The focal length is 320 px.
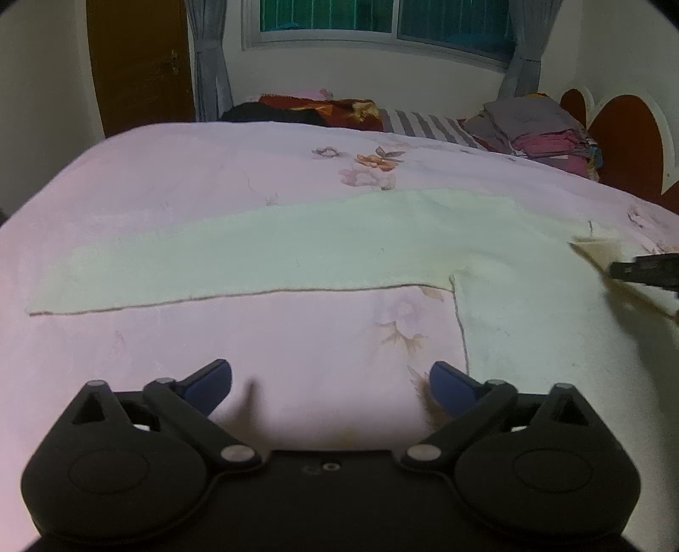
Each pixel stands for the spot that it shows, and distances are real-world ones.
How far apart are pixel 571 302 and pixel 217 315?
302 mm

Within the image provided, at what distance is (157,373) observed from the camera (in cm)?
17.3

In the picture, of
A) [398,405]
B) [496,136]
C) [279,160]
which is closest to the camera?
[398,405]

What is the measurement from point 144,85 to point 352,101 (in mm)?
1366

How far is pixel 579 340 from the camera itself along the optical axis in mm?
201

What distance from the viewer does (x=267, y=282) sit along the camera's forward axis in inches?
9.15

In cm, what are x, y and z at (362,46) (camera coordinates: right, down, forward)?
(16.2, -136.5, 138.3)

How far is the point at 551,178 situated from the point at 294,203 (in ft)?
1.476

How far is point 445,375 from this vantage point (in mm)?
127

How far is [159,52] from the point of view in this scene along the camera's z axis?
1271 millimetres

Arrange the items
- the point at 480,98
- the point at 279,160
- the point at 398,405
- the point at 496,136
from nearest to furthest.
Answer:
the point at 398,405
the point at 279,160
the point at 496,136
the point at 480,98

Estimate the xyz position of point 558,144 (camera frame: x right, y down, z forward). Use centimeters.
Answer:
(101.2, -65.2, 103.5)

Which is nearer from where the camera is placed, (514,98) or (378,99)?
(514,98)

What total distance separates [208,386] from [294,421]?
6.2 centimetres

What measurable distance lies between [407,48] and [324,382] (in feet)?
6.240

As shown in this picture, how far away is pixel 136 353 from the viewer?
18.0 cm

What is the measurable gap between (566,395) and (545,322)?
170mm

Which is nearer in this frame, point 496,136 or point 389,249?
point 389,249

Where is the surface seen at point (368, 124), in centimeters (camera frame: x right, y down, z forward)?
(13.3, -61.8, 106.3)

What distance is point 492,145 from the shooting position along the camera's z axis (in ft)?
4.091

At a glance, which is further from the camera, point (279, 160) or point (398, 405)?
point (279, 160)

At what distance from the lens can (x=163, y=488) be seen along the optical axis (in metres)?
0.044

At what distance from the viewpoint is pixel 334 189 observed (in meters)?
0.334
